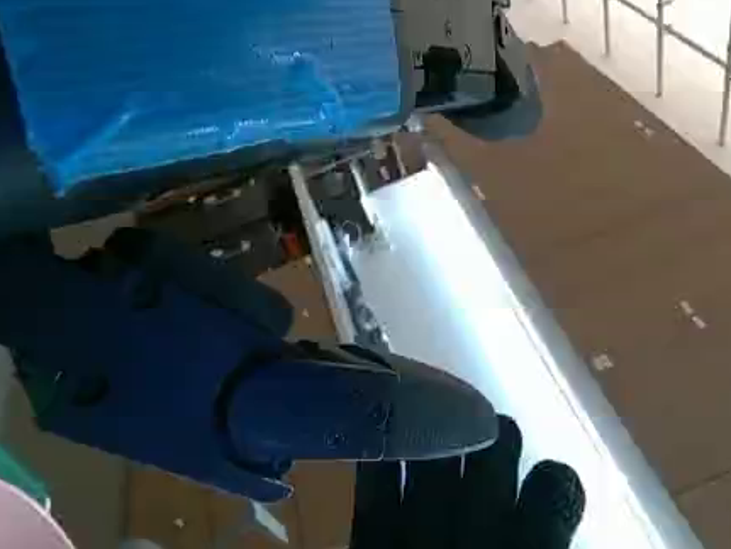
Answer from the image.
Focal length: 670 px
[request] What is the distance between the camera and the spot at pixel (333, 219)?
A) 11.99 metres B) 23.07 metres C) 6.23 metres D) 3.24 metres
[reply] D
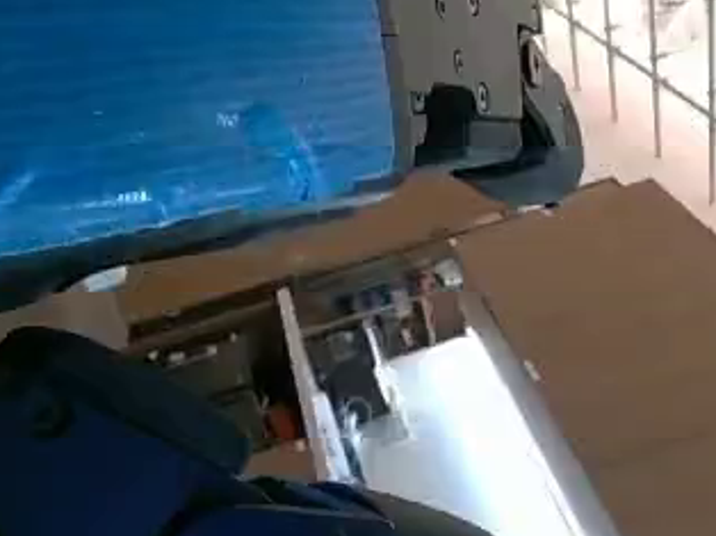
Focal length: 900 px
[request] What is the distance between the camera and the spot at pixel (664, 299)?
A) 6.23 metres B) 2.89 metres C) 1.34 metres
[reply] B
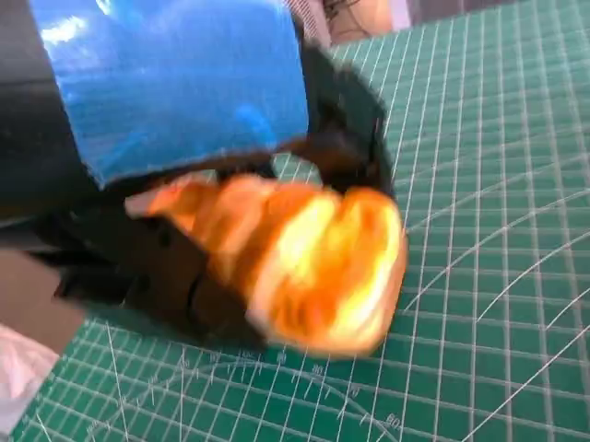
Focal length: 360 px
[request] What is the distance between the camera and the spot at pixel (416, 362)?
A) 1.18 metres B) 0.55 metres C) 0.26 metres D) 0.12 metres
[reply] D
